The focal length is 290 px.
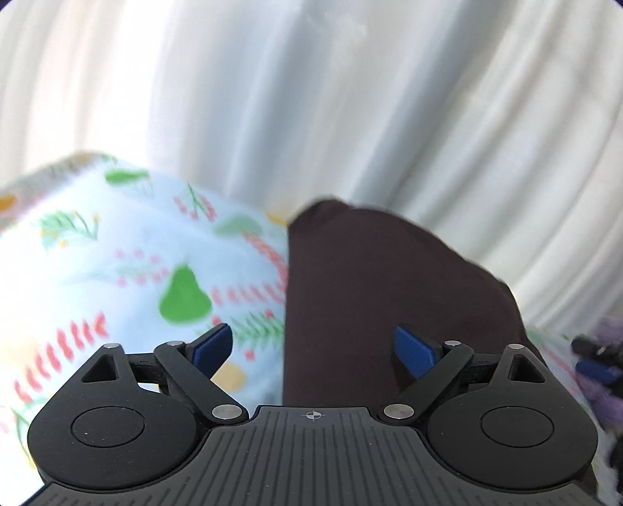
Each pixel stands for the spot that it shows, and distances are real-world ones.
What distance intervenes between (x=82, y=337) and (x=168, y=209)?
0.901 ft

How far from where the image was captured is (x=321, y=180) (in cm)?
48.7

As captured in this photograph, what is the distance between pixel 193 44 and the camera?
0.33m

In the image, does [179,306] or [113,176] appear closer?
[179,306]

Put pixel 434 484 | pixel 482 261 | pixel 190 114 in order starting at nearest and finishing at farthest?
1. pixel 434 484
2. pixel 190 114
3. pixel 482 261

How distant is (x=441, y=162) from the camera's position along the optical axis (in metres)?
0.44

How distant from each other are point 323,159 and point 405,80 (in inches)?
7.40

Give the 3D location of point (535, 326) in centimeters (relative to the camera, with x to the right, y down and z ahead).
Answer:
(62.3, 18.7, 61.9)

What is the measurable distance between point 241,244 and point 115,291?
0.20 meters

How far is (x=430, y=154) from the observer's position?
1.423ft

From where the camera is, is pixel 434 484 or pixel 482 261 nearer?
pixel 434 484

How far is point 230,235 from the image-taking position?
1.453 ft

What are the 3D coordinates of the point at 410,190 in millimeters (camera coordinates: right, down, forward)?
(172, -122, 483)

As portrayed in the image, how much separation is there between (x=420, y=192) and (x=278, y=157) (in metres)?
0.25

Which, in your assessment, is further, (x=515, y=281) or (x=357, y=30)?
(x=515, y=281)

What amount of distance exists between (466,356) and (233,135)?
0.48m

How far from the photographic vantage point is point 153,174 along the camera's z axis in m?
0.50

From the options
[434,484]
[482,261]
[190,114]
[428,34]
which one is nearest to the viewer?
[434,484]

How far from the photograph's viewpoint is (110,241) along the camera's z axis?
333 mm

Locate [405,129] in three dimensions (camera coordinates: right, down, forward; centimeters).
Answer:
(14.1, -20.0, 39.6)

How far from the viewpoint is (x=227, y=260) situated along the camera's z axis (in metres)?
0.40

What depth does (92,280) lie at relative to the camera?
274 mm

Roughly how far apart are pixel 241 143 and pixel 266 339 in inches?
13.03
